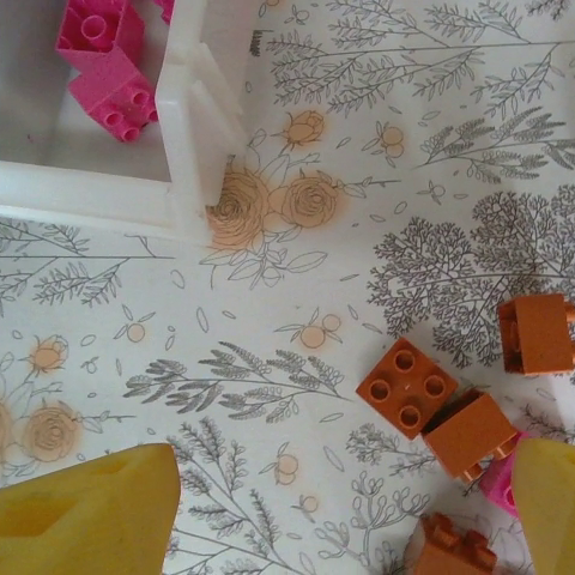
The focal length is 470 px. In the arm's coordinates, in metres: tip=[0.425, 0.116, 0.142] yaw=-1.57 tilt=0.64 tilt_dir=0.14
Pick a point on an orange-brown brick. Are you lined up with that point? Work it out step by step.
Orange-brown brick: pixel (406, 388)
Going straight down, the gripper lands at: (372, 415)
Error right in the picture ≈ 0.016 m
Error up in the picture ≈ 0.012 m
Picture right, in the arm's axes = (cos(yaw), sin(yaw)) = (cos(-1.57), sin(-1.57)) = (0.001, -1.000)
Picture up, in the arm's axes = (-sin(yaw), cos(yaw)) = (1.000, 0.001)
Move = error right · picture right + error up · picture up = 0.016 · (0.001, -1.000) + 0.012 · (1.000, 0.001) = (0.012, -0.016) m
Target = tip + move = (0.425, 0.116) + (0.012, -0.016) = (0.437, 0.100) m
Distance to move = √(0.012² + (-0.016)²) = 0.02000 m
Lined up (within 0.02 m)? 0.02000 ≥ 0.02, so no
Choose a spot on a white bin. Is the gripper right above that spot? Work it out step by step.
White bin: pixel (5, 173)
Going straight down, the gripper lands at: (372, 415)
Error right in the picture ≈ -0.154 m
Error up in the picture ≈ 0.107 m
Picture right, in the arm's axes = (cos(yaw), sin(yaw)) = (cos(-1.57), sin(-1.57)) = (0.001, -1.000)
Picture up, in the arm's axes = (-sin(yaw), cos(yaw)) = (1.000, 0.001)
Move = error right · picture right + error up · picture up = -0.154 · (0.001, -1.000) + 0.107 · (1.000, 0.001) = (0.107, 0.154) m
Target = tip + move = (0.425, 0.116) + (0.107, 0.154) = (0.532, 0.270) m
Distance to move = √(0.107² + 0.154²) = 0.188 m
Lined up (within 0.02 m)? 0.188 ≥ 0.02, so no
